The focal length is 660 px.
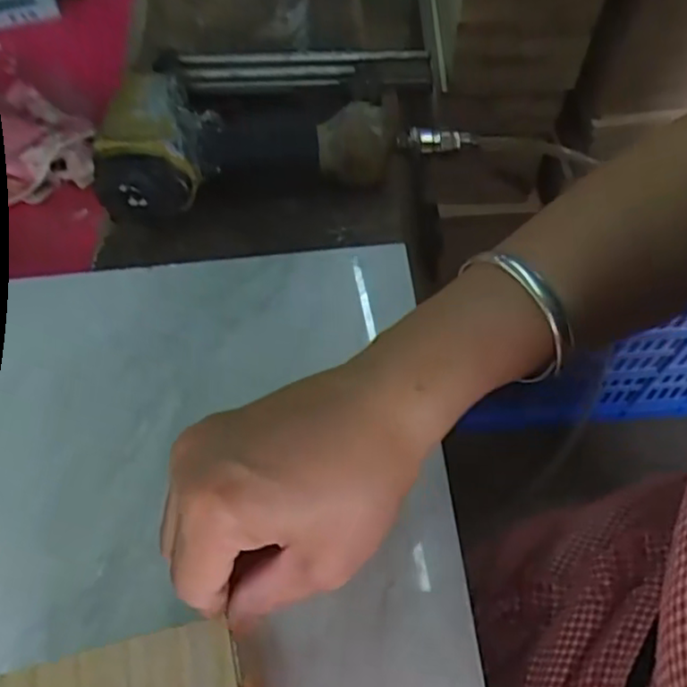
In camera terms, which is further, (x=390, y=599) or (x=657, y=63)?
(x=657, y=63)

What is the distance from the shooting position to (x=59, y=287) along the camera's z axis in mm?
429

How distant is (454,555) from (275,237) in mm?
250

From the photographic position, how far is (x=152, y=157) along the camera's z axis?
42.1 centimetres

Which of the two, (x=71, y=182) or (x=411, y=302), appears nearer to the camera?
(x=411, y=302)

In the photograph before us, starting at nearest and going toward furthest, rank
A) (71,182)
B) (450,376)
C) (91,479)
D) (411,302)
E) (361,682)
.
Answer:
1. (450,376)
2. (361,682)
3. (91,479)
4. (411,302)
5. (71,182)

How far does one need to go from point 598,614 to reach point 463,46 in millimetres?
399

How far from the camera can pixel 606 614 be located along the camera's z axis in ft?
1.094

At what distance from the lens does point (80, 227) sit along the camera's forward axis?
474mm

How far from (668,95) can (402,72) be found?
0.731ft

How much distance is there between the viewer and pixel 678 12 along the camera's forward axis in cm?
47.5

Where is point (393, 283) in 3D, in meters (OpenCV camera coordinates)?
(0.032, -0.038, 0.421)

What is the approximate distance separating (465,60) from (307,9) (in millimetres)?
158

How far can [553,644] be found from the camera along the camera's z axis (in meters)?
0.339

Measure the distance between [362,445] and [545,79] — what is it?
409mm

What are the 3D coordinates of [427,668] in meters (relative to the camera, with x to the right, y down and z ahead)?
(0.041, 0.159, 0.324)

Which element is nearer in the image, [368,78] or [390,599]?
[390,599]

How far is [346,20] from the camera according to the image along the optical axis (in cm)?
56.8

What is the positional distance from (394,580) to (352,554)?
10.6 centimetres

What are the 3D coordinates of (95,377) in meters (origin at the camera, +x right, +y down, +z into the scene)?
(-0.148, 0.020, 0.397)

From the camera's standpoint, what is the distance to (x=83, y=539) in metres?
0.352

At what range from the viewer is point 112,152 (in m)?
0.421

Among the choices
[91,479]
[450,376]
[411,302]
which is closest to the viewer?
[450,376]
